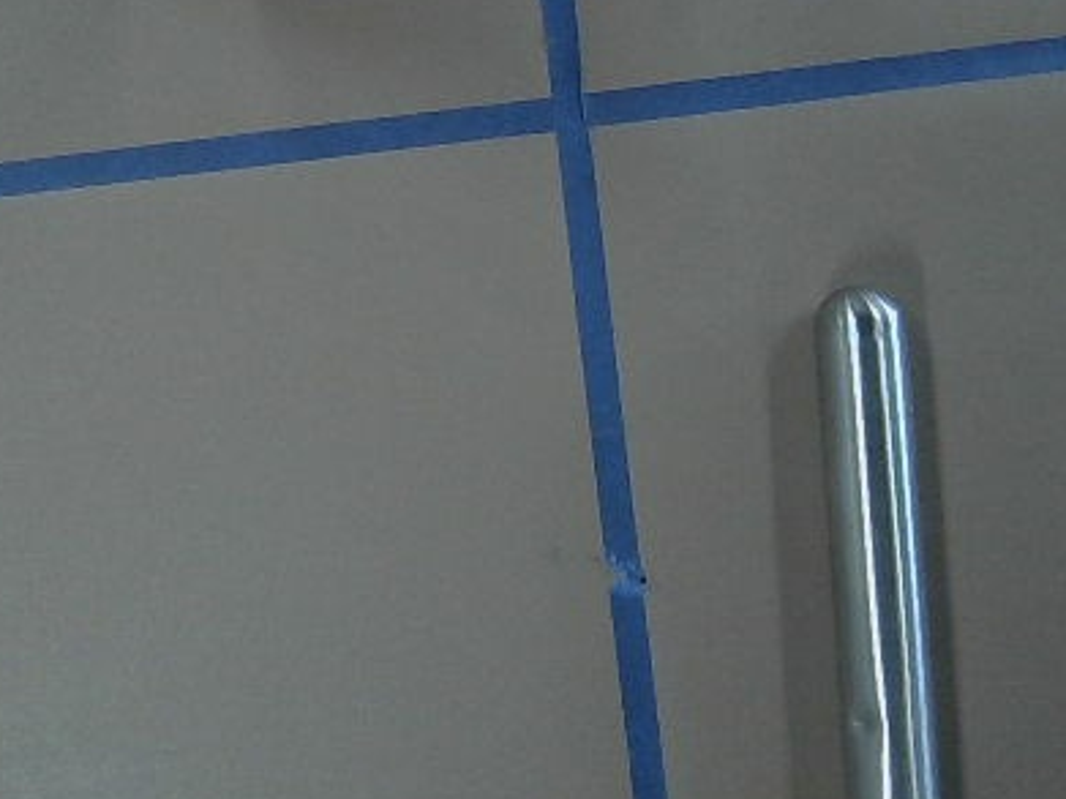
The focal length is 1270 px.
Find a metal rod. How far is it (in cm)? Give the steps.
Pixel: (884, 661)
Edge pixels: (836, 587), (926, 581)
Size in pixels = √((926 − 836)² + (587 − 581)²) = 90 px
True size ≈ 2.4 cm
Depth = focal length × true size / size in pixels = 1270 × 2.4 / 90 = 33.9 cm
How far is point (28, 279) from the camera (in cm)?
37.0
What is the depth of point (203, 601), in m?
0.370
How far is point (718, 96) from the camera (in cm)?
36.4
